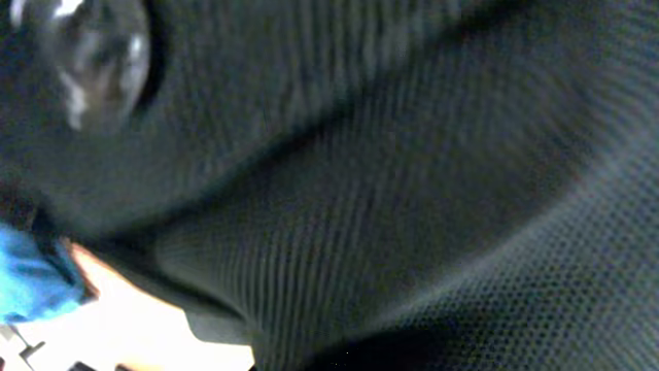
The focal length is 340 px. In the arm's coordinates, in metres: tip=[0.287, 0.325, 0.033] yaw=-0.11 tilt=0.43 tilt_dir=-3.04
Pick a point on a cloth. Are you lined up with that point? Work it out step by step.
Cloth: pixel (42, 282)
Where the gripper would land: (372, 224)
Gap right in the picture ≈ -0.262 m
Gap up in the picture ≈ -0.125 m
Picture right, in the arm's axes = (cos(yaw), sin(yaw)) = (cos(-0.11), sin(-0.11)) = (0.994, -0.110)
Picture up, in the arm's axes = (-sin(yaw), cos(yaw)) = (0.110, 0.994)
Move = gap right × picture right + gap up × picture up = -0.262 × (0.994, -0.110) + (-0.125) × (0.110, 0.994) = (-0.274, -0.095) m
Goal = tip + move = (0.287, 0.325) + (-0.274, -0.095) = (0.013, 0.230) m
Length of the move = √((-0.274)² + (-0.095)²) = 0.290 m
Lined up (within 0.02 m)? 0.290 ≥ 0.02, so no
